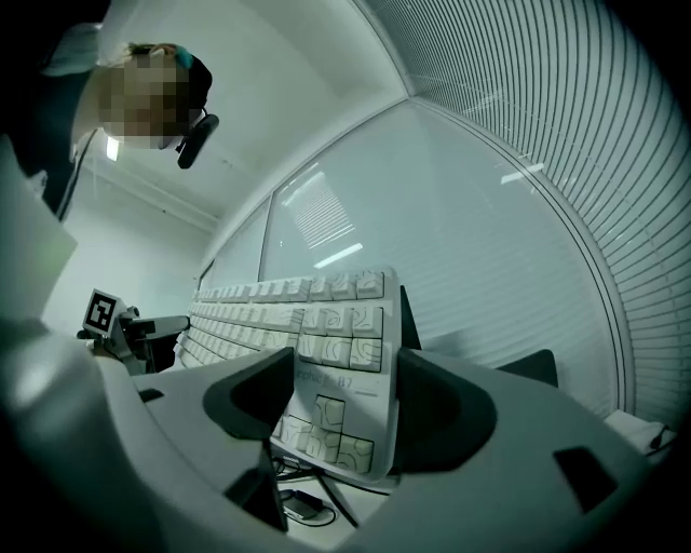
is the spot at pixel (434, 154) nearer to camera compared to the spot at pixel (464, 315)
No
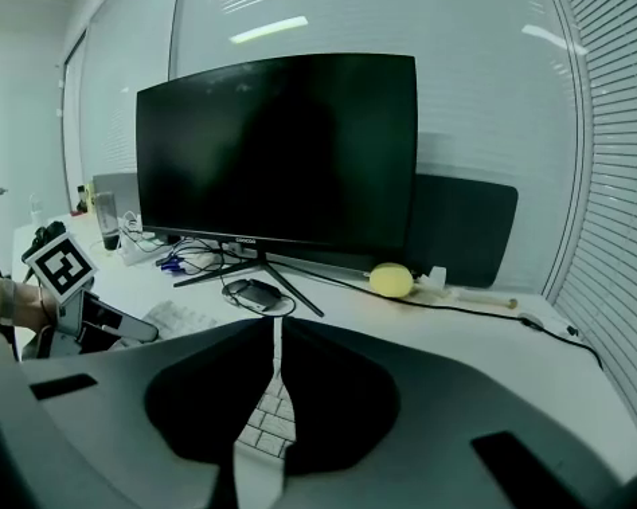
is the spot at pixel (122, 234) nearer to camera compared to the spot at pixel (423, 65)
No
